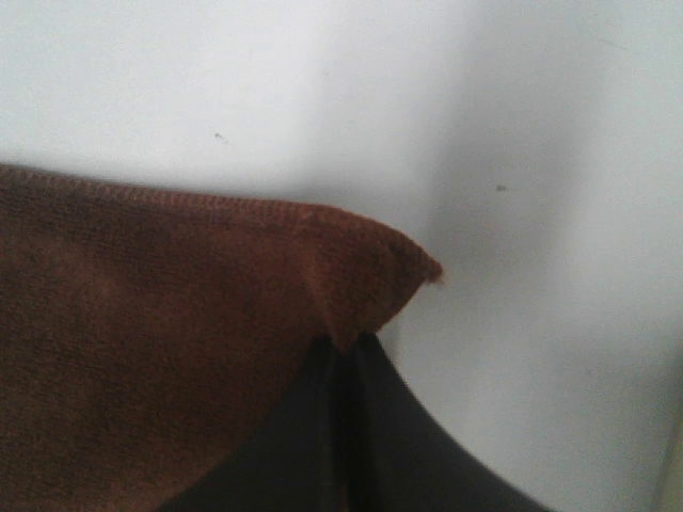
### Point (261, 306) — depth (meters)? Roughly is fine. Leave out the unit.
0.14

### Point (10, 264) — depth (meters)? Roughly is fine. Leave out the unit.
0.14

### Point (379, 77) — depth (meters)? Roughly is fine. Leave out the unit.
0.16

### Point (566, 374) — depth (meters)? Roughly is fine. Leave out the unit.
0.17

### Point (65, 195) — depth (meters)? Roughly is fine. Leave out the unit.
0.14

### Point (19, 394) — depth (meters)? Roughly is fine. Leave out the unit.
0.14

